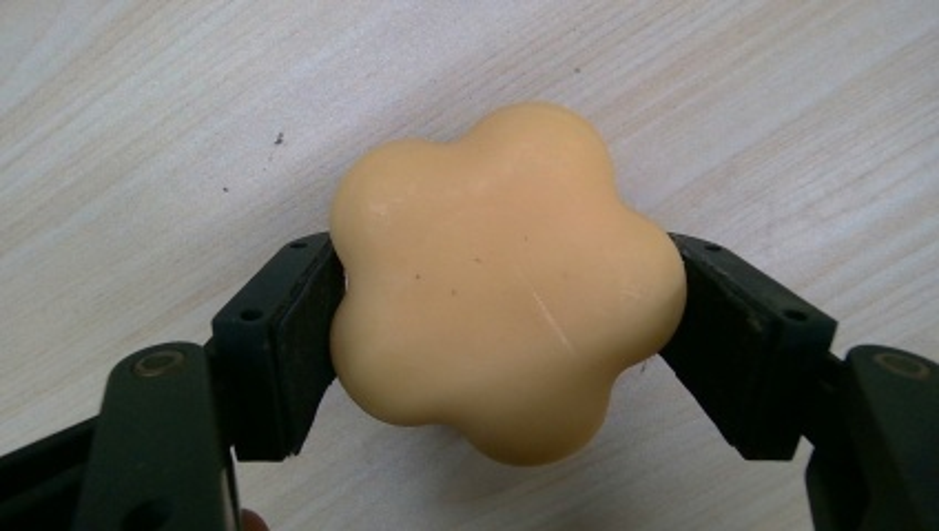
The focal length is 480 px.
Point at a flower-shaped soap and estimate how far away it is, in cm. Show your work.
Location: (517, 293)
Edge pixels: (333, 344), (669, 241)
Size in pixels = √((669 - 333)² + (344 - 241)²) = 351 px
Real size ≈ 6.0 cm
Depth = focal length × real size / size in pixels = 480 × 6.0 / 351 = 8.2 cm
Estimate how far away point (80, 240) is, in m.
0.129
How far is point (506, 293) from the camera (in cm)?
7.8
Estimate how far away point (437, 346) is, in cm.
7.8
